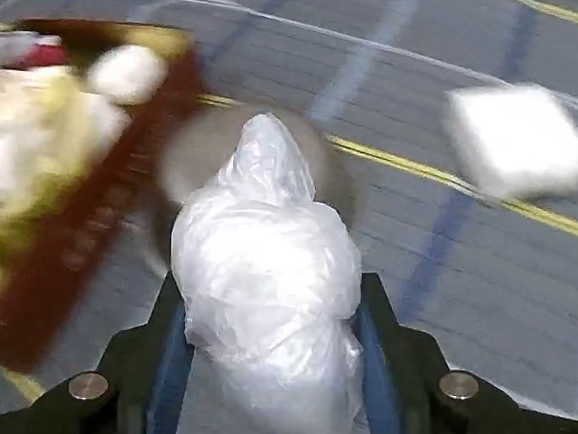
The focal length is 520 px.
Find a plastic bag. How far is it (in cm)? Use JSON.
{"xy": [264, 260], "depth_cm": 10.1}
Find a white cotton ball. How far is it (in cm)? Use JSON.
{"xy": [128, 73], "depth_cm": 35.1}
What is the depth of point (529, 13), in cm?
39.6
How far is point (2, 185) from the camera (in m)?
0.24
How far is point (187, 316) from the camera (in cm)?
10.4
